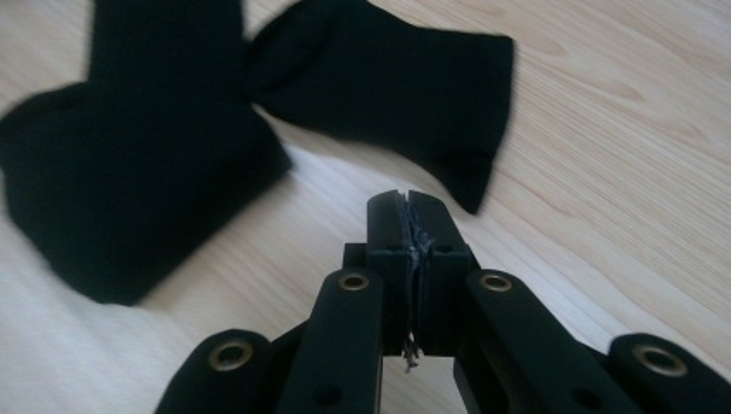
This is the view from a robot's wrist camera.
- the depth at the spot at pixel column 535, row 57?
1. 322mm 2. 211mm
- 2. 211mm
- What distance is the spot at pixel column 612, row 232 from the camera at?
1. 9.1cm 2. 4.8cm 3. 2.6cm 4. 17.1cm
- 4. 17.1cm
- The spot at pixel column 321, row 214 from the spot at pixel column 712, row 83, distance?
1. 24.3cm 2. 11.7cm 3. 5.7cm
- 1. 24.3cm
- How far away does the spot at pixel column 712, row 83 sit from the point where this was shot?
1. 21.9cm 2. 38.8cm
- 1. 21.9cm
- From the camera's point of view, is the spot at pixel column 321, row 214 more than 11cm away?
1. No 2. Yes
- 2. Yes
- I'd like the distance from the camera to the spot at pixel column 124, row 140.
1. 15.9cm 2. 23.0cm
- 1. 15.9cm
